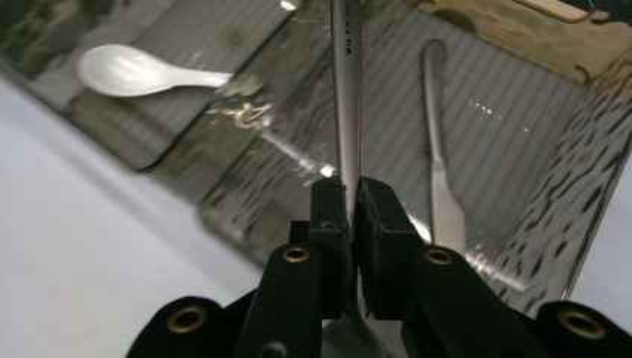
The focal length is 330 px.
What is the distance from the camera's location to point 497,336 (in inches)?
1.94

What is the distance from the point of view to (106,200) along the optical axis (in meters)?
0.232

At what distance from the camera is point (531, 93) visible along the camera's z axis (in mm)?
243

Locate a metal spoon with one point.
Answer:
(346, 82)

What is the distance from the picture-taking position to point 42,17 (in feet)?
0.888

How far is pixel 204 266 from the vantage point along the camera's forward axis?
0.701ft

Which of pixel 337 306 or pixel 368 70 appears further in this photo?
pixel 368 70

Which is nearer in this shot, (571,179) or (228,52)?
(571,179)

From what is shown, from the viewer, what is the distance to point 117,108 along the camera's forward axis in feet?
0.840

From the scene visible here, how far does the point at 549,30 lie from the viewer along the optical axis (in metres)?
0.238

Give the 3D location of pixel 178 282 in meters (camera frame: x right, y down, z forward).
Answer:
(-0.090, 0.068, 0.211)

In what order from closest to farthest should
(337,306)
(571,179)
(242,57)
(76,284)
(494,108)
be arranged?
1. (337,306)
2. (571,179)
3. (76,284)
4. (494,108)
5. (242,57)

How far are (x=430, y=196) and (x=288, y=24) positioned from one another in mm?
142

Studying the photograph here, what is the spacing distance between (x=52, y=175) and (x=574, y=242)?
1.086 ft

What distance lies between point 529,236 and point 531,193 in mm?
44

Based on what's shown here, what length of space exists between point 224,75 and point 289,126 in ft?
0.217

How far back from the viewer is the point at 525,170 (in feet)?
0.732

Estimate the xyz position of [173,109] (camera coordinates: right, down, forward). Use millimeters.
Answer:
(-111, -55, 254)
